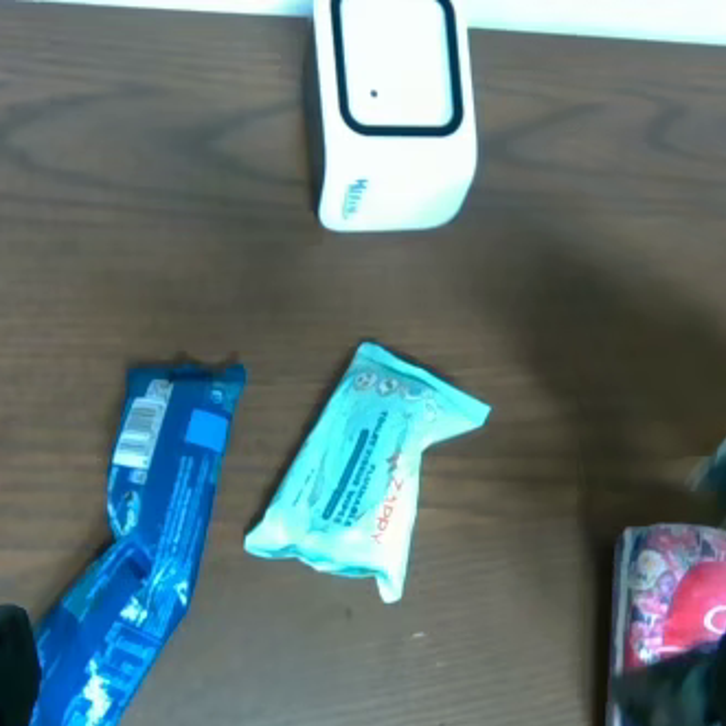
The distance from the gripper fingertips to the blue packet located at (106,632) is what? 24.8 centimetres
For alignment with the teal packet located at (338,514), what lateral step should the arm take? 1.6 centimetres left
Measured only along the gripper's pointing direction, how far away from the fingertips is the teal packet located at (338,514)? 21.5 centimetres
